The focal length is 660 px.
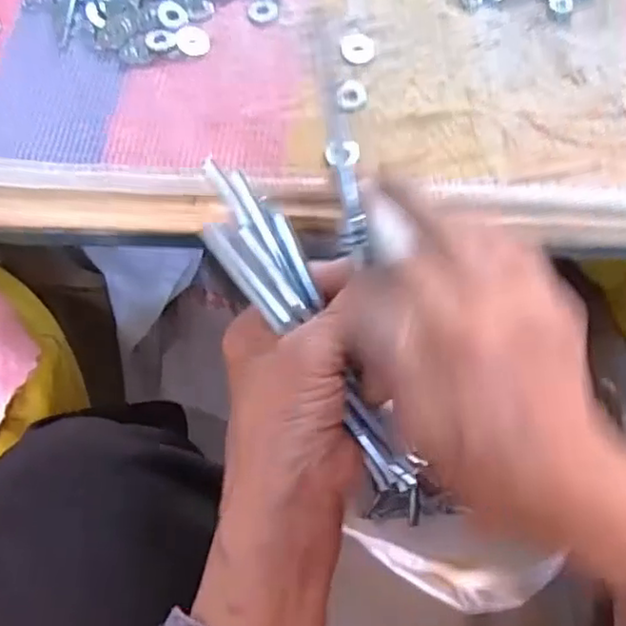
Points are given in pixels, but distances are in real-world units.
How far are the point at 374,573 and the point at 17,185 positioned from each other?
55.3 centimetres

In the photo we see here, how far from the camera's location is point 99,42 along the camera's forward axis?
16.26 inches

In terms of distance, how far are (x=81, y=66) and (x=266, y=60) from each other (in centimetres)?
11.7

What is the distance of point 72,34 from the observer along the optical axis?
0.418 metres

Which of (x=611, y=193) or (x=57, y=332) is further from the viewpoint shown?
(x=57, y=332)

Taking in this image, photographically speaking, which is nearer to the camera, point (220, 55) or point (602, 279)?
point (220, 55)

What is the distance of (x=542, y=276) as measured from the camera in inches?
10.91

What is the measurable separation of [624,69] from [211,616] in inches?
14.16

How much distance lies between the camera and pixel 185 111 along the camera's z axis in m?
0.385

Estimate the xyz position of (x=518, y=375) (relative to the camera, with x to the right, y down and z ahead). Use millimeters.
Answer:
(72, 22, 230)

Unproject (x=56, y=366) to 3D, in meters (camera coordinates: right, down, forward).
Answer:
(-0.172, 0.036, 0.439)

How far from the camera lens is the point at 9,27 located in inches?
16.81

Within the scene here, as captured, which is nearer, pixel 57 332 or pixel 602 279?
pixel 57 332

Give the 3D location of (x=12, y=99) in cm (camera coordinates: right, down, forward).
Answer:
(-18.3, -13.0, 40.0)

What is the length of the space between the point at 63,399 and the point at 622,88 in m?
0.401

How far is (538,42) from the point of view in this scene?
1.279ft

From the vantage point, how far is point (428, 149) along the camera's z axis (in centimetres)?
35.9

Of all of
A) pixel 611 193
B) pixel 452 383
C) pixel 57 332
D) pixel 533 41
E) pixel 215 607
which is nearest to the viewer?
pixel 452 383

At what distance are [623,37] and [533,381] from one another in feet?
0.875

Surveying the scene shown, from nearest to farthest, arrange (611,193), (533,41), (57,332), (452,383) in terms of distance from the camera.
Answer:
(452,383)
(611,193)
(533,41)
(57,332)

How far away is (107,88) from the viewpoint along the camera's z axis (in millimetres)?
399

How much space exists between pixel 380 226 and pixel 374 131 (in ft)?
0.349

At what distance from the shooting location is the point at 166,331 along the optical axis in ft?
1.968
